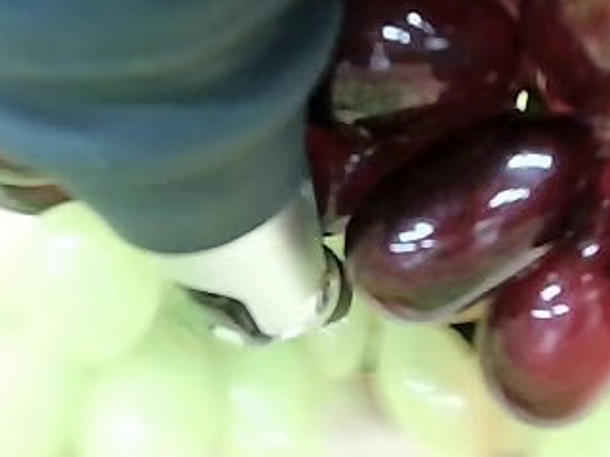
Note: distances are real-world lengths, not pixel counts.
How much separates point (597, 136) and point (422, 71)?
2.6 centimetres

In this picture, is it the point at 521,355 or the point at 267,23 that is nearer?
the point at 267,23

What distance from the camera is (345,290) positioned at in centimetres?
9.8

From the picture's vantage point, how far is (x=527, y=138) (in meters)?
0.076

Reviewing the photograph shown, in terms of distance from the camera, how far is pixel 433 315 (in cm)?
8.4

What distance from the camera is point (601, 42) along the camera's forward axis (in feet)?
0.219

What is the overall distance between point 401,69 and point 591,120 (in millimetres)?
27

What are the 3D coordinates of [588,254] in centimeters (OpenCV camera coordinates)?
(3.8, 0.4, 7.8)

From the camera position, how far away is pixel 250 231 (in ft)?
0.236

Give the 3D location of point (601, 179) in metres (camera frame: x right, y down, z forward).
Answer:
(0.040, -0.007, 0.077)

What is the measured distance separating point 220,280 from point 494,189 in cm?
3.7

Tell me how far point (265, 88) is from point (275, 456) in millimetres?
74

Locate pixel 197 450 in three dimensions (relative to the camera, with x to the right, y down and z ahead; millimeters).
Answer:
(-17, 37, 104)

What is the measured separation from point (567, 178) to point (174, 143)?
1.94 inches

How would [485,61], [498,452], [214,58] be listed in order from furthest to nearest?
[498,452], [485,61], [214,58]

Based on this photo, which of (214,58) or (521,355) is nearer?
(214,58)

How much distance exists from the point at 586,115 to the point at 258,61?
47mm

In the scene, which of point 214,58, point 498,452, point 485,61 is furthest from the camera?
point 498,452

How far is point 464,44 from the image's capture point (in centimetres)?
7.5

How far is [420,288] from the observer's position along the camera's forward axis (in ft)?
0.265

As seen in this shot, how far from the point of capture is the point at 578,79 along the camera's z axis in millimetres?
71

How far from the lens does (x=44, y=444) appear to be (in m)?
0.104
